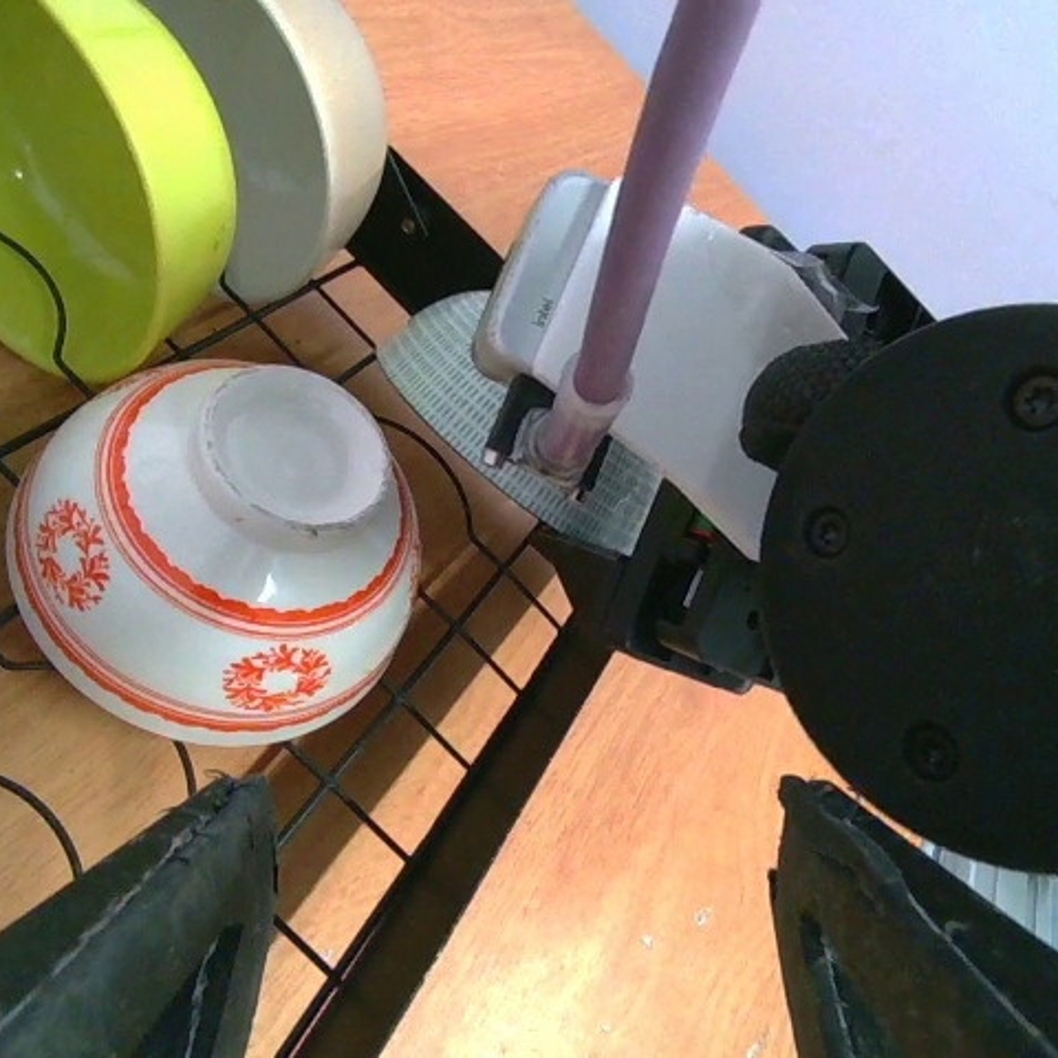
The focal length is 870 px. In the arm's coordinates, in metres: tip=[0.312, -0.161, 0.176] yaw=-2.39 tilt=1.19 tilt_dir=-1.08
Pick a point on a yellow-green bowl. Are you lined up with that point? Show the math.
Yellow-green bowl: at (45, 120)
Where the gripper would land if lowered straight down: (146, 1014)
Offset right in the picture ≈ -0.104 m
Offset up in the picture ≈ 0.217 m
Picture right, in the arm's axes = (cos(yaw), sin(yaw)) = (cos(-2.39), sin(-2.39)) = (-0.731, -0.683)
Picture up, in the arm's axes = (-sin(yaw), cos(yaw)) = (0.683, -0.731)
Move = offset right * picture right + offset up * picture up = -0.104 * (-0.731, -0.683) + 0.217 * (0.683, -0.731) = (0.224, -0.088) m
Goal = tip + move = (0.312, -0.161) + (0.224, -0.088) = (0.536, -0.249) m
Distance to move = sqrt(0.224^2 + (-0.088)^2) = 0.241 m
Lined up (within 0.02 m)? 0.241 >= 0.02, so no
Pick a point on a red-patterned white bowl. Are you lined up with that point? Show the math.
Red-patterned white bowl: at (217, 530)
Where the gripper would land if lowered straight down: (146, 1014)
Offset right in the picture ≈ -0.026 m (as if seen from straight overhead; perspective puts the point's pixel right of the landing spot)
Offset up in the picture ≈ 0.089 m
Picture right, in the arm's axes = (cos(yaw), sin(yaw)) = (cos(-2.39), sin(-2.39)) = (-0.731, -0.683)
Picture up, in the arm's axes = (-sin(yaw), cos(yaw)) = (0.683, -0.731)
Move = offset right * picture right + offset up * picture up = -0.026 * (-0.731, -0.683) + 0.089 * (0.683, -0.731) = (0.080, -0.047) m
Goal = tip + move = (0.312, -0.161) + (0.080, -0.047) = (0.392, -0.208) m
Distance to move = sqrt(0.080^2 + (-0.047)^2) = 0.093 m
Lined up (within 0.02 m)? 0.093 >= 0.02, so no
